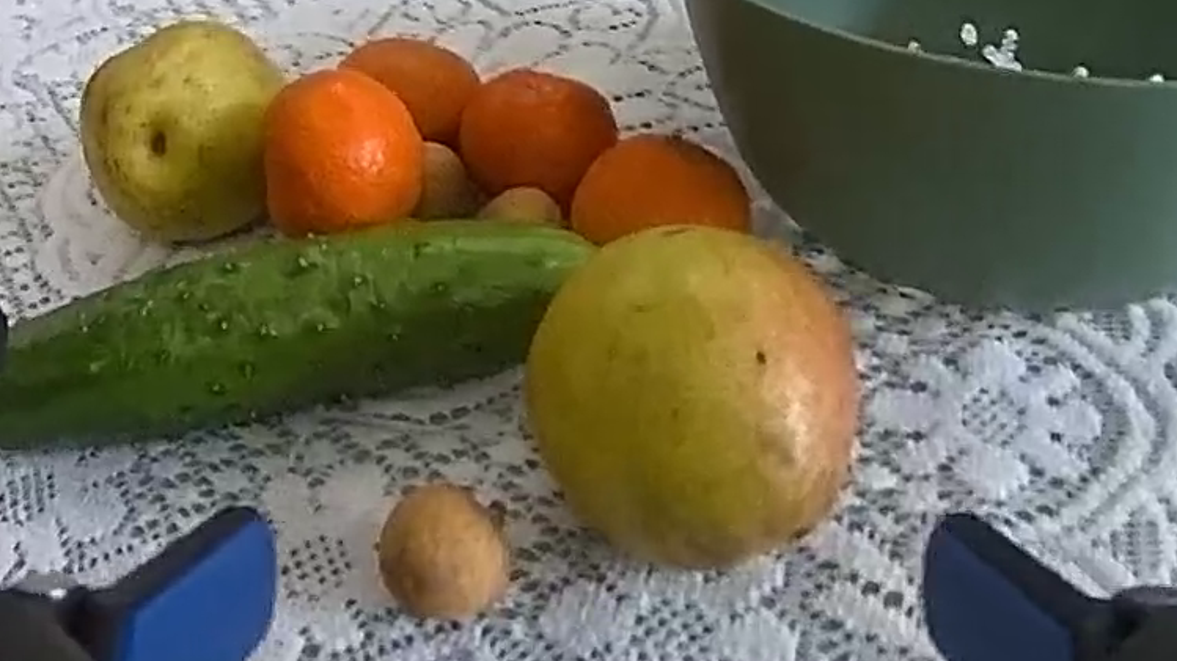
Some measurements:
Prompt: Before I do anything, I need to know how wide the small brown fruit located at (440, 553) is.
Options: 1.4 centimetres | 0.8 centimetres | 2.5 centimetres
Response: 2.5 centimetres

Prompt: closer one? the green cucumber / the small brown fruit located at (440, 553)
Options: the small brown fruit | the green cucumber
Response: the small brown fruit

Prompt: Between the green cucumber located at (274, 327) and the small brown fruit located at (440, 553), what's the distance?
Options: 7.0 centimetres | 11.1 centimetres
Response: 7.0 centimetres

